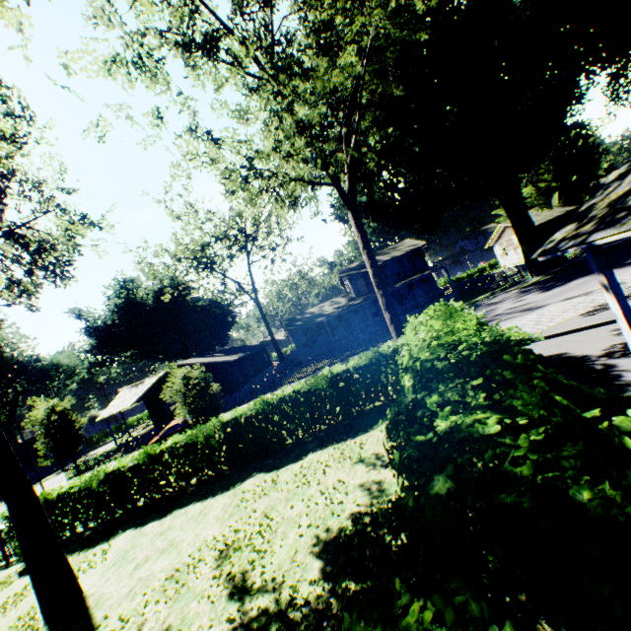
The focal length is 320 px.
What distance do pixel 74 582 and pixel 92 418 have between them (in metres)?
86.3

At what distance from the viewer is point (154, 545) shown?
9.73 m

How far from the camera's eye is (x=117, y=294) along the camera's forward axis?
2108 inches

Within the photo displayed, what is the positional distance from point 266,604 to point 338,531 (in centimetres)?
181

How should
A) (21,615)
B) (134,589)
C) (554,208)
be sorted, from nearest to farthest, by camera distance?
(134,589) → (21,615) → (554,208)

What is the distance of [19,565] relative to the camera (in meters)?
13.4

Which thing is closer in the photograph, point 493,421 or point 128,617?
point 493,421

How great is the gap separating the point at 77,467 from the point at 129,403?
7694 millimetres

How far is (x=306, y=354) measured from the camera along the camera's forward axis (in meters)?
42.0

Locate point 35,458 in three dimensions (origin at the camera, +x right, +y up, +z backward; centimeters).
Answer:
(-5151, -2634, -5794)

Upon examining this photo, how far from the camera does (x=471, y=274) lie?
196 feet

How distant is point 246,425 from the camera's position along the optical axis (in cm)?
1294

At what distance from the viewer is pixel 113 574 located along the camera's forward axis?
9.09 meters

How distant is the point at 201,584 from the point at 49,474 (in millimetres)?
55935

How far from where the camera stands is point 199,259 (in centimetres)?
4500

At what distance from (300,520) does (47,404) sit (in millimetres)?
31939

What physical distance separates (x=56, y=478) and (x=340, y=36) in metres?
52.7

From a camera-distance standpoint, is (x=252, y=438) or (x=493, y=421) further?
(x=252, y=438)

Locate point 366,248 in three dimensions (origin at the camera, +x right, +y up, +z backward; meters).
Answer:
(2.64, 3.46, -16.42)

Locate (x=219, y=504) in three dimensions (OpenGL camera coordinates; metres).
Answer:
(-3.24, -6.36, -10.63)

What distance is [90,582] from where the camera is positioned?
9242 millimetres

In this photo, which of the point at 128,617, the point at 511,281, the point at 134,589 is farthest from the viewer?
the point at 511,281

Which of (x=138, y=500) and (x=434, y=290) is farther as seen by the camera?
(x=434, y=290)
